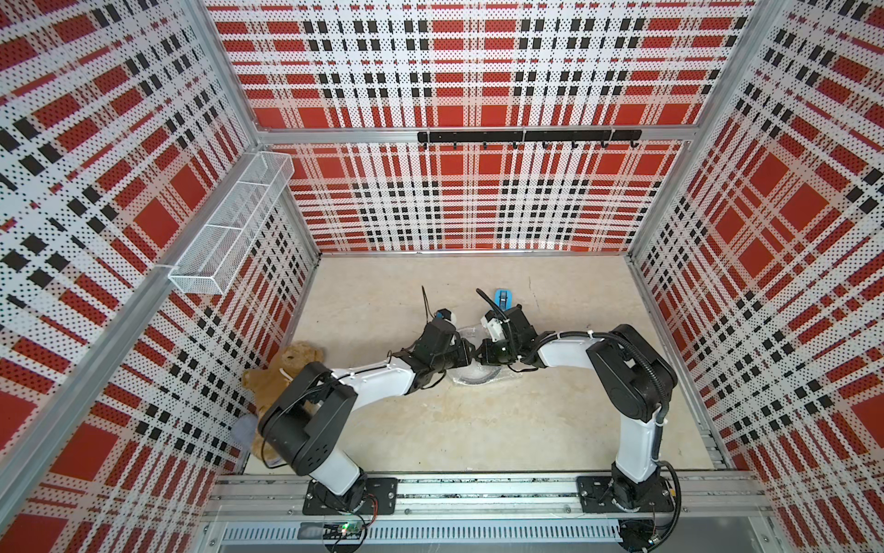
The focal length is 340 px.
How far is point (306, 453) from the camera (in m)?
0.438
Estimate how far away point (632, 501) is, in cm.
66.1
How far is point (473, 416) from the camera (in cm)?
86.8
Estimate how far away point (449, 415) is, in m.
0.871
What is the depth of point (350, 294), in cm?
112.4
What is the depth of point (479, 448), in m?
0.824
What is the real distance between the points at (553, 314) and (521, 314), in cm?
31.4
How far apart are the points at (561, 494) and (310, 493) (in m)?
0.564
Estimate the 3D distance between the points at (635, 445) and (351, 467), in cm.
51.3
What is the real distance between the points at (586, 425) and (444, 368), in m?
0.400
